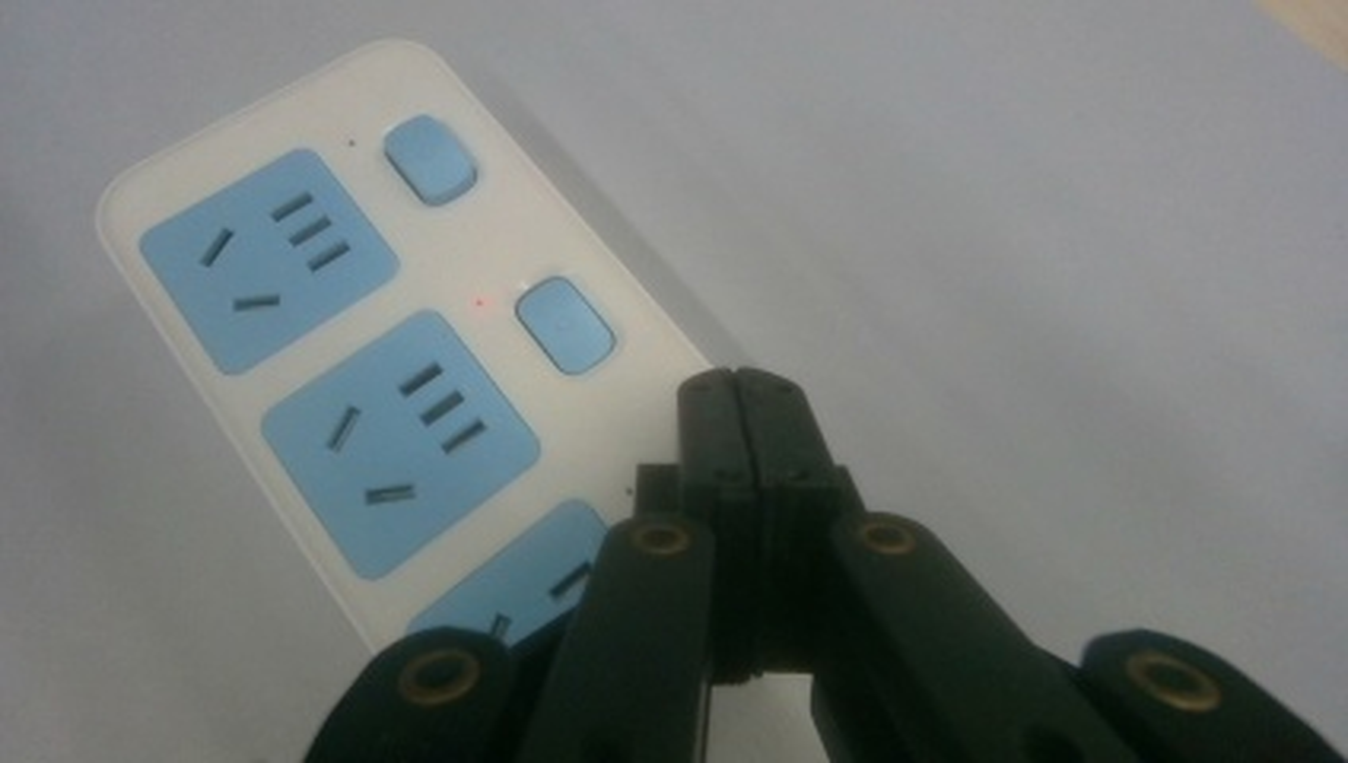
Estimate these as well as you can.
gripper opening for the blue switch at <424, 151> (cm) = 1.2
